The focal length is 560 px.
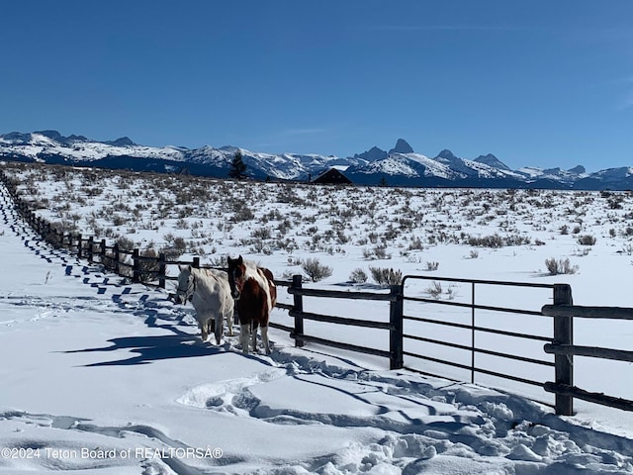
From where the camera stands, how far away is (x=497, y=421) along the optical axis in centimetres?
598

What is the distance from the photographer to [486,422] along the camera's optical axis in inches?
233

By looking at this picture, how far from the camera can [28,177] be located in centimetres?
5569

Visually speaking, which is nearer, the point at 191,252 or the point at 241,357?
the point at 241,357

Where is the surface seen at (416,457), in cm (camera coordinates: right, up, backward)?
(89, -196, -501)

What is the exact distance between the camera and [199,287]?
977cm

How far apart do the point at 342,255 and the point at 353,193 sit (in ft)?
94.0

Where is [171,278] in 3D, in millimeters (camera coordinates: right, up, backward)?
(-4010, -1136, -15578)

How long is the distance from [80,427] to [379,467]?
9.72 feet

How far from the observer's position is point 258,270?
995 cm

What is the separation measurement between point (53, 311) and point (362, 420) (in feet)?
32.7

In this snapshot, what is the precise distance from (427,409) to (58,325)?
8.40m

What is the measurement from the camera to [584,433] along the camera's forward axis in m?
5.53

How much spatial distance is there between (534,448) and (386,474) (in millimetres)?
1522

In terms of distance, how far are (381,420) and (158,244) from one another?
23.3 m

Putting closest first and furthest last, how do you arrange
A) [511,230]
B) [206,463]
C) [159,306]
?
[206,463], [159,306], [511,230]

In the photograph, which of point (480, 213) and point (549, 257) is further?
point (480, 213)

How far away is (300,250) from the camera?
24.9 m

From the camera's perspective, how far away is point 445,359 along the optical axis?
9297mm

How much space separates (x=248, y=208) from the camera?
41375 mm

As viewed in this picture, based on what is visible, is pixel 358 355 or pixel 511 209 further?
pixel 511 209

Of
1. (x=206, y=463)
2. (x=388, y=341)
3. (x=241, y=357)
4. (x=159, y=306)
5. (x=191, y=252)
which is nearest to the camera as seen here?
(x=206, y=463)

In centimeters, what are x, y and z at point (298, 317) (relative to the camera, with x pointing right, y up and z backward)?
(-33, -145, -1027)
